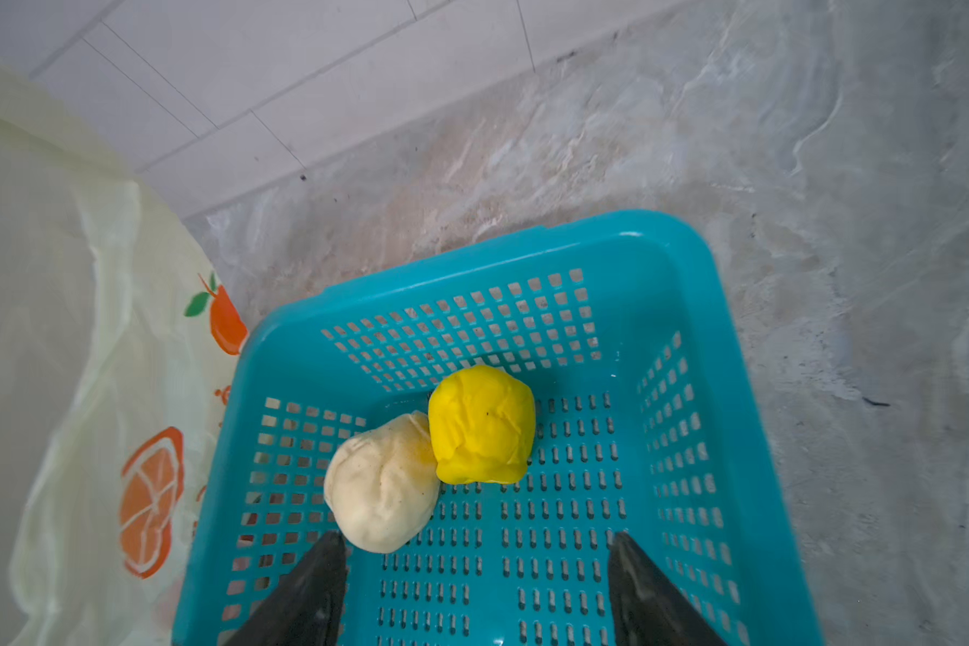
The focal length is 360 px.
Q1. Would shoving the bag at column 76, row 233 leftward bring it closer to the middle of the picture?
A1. no

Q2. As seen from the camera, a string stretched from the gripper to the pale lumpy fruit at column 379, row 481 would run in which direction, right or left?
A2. left

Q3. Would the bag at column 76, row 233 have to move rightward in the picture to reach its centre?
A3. yes

